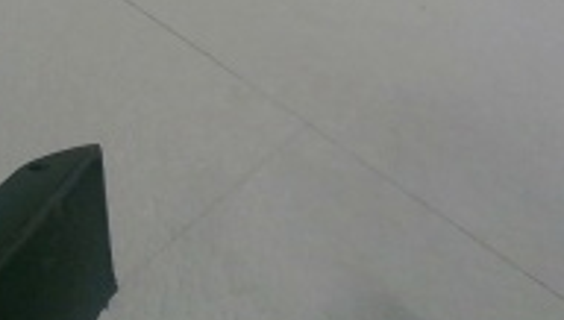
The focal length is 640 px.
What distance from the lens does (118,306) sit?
0.150 meters

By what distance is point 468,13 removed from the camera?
202 millimetres

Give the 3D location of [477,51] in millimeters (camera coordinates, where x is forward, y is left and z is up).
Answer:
(192, -59, 33)

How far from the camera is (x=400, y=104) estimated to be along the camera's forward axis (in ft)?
0.595

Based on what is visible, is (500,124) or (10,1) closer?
(500,124)

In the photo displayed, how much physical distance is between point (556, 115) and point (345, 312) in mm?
83

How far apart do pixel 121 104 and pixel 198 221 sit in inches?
1.88

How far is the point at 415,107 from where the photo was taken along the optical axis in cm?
18.1

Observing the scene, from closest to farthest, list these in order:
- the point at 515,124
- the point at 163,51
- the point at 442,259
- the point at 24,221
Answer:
the point at 24,221 → the point at 442,259 → the point at 515,124 → the point at 163,51

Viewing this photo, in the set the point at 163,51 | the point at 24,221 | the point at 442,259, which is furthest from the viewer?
the point at 163,51

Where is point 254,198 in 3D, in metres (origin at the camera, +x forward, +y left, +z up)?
(0.166, 0.007, -0.010)

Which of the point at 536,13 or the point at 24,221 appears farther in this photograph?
the point at 536,13

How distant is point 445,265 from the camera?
151mm

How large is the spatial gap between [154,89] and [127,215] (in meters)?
0.044

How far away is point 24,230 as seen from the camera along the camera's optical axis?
73 mm

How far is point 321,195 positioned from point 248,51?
2.27 inches

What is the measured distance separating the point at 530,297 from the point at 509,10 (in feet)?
0.324

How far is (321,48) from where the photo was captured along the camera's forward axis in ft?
0.644

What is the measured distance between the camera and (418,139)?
17.4 cm

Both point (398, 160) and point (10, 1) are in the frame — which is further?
point (10, 1)

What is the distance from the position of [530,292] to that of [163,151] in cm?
10.0

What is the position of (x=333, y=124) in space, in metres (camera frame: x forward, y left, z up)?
(0.178, -0.014, 0.010)

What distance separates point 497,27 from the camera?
19.7 cm
